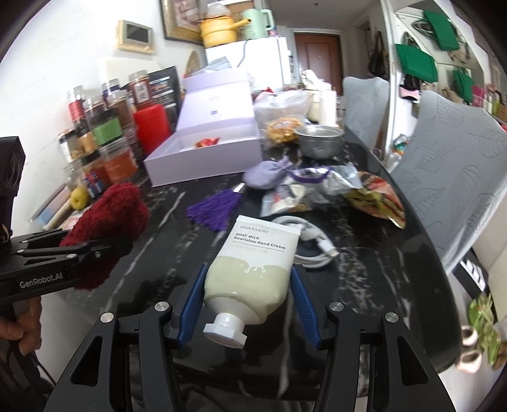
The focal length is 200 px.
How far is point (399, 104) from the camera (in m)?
1.241
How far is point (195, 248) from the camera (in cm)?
21.1
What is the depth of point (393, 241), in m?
0.176
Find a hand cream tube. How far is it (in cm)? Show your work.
Position in the image: (253, 269)
Edge pixels: (205, 275), (288, 292)
Apparent size = √((288 − 205)² + (292 − 275)²) = 85 px
Real size ≈ 4.8 cm
Depth = focal length × real size ÷ apparent size = 200 × 4.8 ÷ 85 = 11.3 cm
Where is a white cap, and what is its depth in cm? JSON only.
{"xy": [226, 329], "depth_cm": 8.2}
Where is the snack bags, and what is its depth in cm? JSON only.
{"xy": [320, 187], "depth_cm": 20.6}
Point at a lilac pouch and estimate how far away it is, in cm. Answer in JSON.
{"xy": [265, 174], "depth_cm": 26.4}
